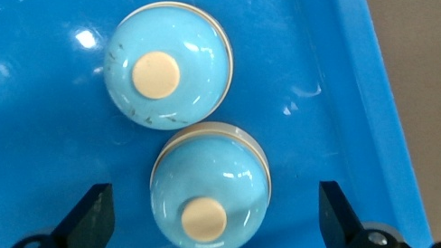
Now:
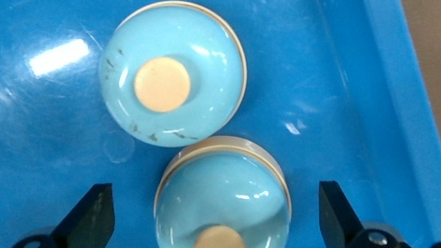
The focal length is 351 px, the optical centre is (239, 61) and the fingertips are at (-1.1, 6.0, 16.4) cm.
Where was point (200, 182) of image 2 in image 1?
[190, 161]
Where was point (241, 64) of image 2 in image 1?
[228, 58]
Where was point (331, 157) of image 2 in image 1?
[309, 144]
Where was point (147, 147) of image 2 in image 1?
[145, 131]
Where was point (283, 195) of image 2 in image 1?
[263, 174]
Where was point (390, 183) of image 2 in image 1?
[361, 168]
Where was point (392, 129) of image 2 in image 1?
[360, 119]
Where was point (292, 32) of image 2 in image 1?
[275, 30]
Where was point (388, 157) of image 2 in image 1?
[358, 144]
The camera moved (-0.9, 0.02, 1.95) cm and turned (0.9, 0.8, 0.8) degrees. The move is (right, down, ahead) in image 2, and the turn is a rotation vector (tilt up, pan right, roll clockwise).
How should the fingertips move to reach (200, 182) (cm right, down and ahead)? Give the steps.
Same point in image 1: (190, 161)
Lens distortion: small
Without the rotation = (190, 161) rotated by (-0.9, -0.8, -0.8) degrees = (186, 168)
Parallax in x = 186 - 200 = -14 px
Pixels from centre = 186 - 239 = -53 px
Depth = (focal length * move right - pixels from centre * move ahead) / parallax = (351 * (-0.9) - (-53) * 1.95) / (-14) = (-315.9 - (-103.35)) / (-14) = -212.55 / (-14) = 15.2 cm
Right of the camera = (x - centre x) * depth / focal length = (200 - 239) * 15.2 / 351 = -1.7 cm
Down from the camera = (y - centre y) * depth / focal length = (182 - 61) * 15.2 / 351 = 5.2 cm
Offset = (right, down, depth) - fingertips = (-1.7, 5.2, 15.2) - (-1.1, 6.0, 16.4) = (-0.6, -0.8, -1.2) cm
If I closed now, would that point be between the fingertips? yes
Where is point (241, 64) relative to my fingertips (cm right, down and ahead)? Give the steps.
Same point in image 1: (228, 58)
Lens distortion: small
Without the rotation = (228, 58) rotated by (-0.9, -0.8, -0.8) degrees = (223, 64)
Parallax in x = 223 - 241 = -18 px
Pixels from centre = 223 - 239 = -16 px
Depth = (focal length * move right - pixels from centre * move ahead) / parallax = (351 * (-0.9) - (-16) * 1.95) / (-18) = (-315.9 - (-31.2)) / (-18) = -284.7 / (-18) = 15.8 cm
Right of the camera = (x - centre x) * depth / focal length = (241 - 239) * 15.8 / 351 = 0.1 cm
Down from the camera = (y - centre y) * depth / focal length = (64 - 61) * 15.8 / 351 = 0.1 cm
Offset = (right, down, depth) - fingertips = (0.1, 0.1, 15.8) - (-1.1, 6.0, 16.4) = (1.2, -5.9, -0.6) cm
If I closed now, would that point be between the fingertips? no
